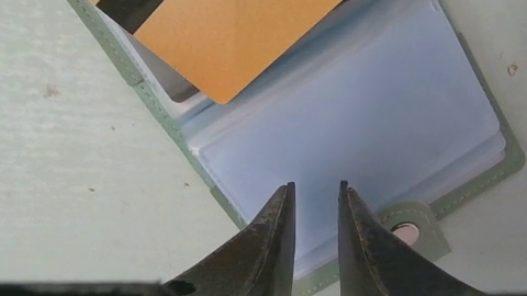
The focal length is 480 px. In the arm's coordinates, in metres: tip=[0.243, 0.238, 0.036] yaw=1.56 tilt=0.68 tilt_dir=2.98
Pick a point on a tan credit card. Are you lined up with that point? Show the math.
Tan credit card: at (217, 3)
Where the gripper would land if lowered vertically: (310, 181)
Gap right in the image ≈ -0.028 m
Gap up in the image ≈ 0.058 m
Image right, in the arm's axes = (cos(yaw), sin(yaw)) = (cos(1.56), sin(1.56)) = (0.011, 1.000)
Image up, in the arm's axes = (-sin(yaw), cos(yaw)) = (-1.000, 0.011)
Move = gap right × image right + gap up × image up = -0.028 × (0.011, 1.000) + 0.058 × (-1.000, 0.011) = (-0.058, -0.027) m
Goal = tip + move = (0.243, 0.238) + (-0.058, -0.027) = (0.185, 0.211) m
Length of the move = √((-0.058)² + (-0.027)²) = 0.064 m
Lined up (within 0.02 m)? 0.064 ≥ 0.02, so no
